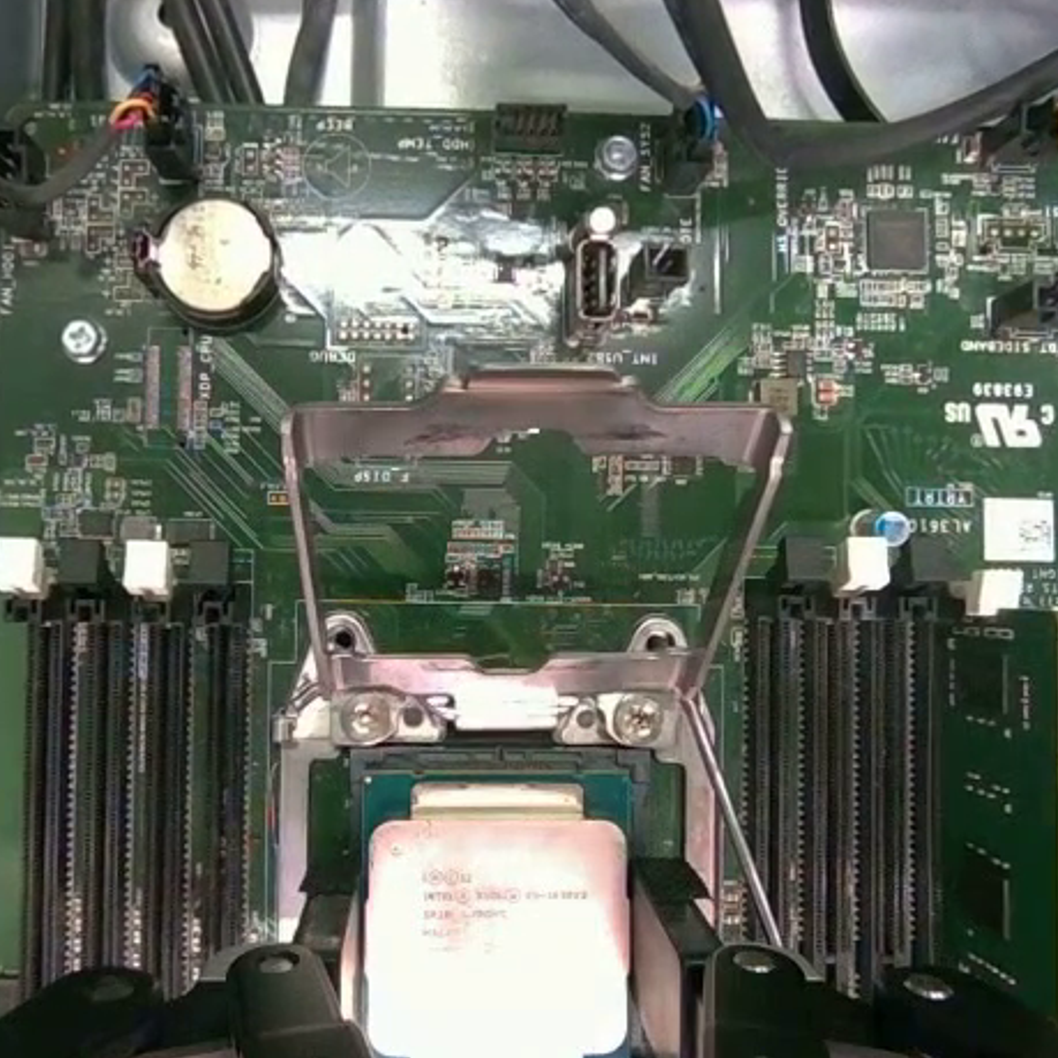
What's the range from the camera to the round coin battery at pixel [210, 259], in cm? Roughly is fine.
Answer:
16
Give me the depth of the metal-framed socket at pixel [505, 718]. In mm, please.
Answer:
156
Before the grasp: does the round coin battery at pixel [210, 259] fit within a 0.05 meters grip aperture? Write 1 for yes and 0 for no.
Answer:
1
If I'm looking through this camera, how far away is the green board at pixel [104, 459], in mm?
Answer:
161
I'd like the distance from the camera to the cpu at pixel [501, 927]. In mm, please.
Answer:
145
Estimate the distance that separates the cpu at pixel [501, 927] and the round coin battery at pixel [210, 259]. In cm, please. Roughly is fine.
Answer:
12
